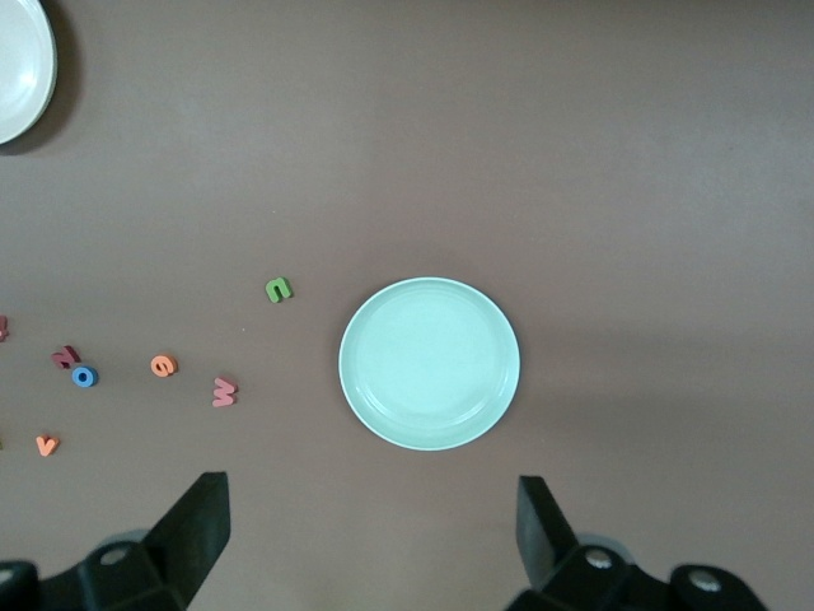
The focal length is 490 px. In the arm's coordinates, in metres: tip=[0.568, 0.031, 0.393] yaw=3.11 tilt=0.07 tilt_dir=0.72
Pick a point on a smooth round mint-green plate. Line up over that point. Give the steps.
Smooth round mint-green plate: pixel (427, 353)
Going straight down, the gripper lands at: (413, 305)
Error right in the picture ≈ 0.016 m
Error up in the picture ≈ -0.056 m
Picture right, in the arm's axes = (cos(yaw), sin(yaw)) = (cos(3.11), sin(3.11)) = (-1.000, 0.032)
Picture up, in the arm's axes = (-sin(yaw), cos(yaw)) = (-0.032, -1.000)
Move = error right * picture right + error up * picture up = 0.016 * (-1.000, 0.032) + (-0.056) * (-0.032, -1.000) = (-0.014, 0.057) m
New position = tip + move = (0.568, 0.031) + (-0.014, 0.057) = (0.554, 0.088) m
Length of the move = sqrt((-0.014)^2 + 0.057^2) = 0.059 m
Lined up before moving (within 0.02 m)? 0.059 >= 0.02, so no
